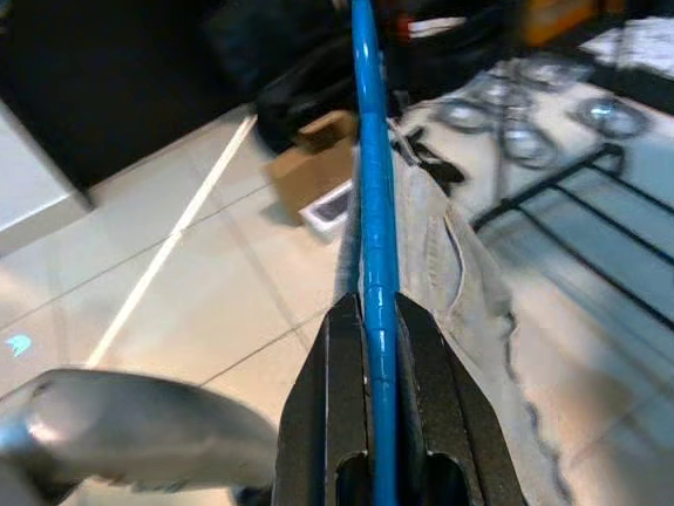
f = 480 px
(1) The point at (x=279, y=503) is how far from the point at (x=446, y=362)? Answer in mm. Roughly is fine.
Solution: about 35 millimeters
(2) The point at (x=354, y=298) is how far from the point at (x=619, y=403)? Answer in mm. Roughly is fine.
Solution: about 1008 millimeters
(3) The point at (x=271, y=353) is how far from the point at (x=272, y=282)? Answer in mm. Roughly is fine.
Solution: about 218 millimeters
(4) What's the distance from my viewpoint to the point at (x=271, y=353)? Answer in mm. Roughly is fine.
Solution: about 1177 millimeters
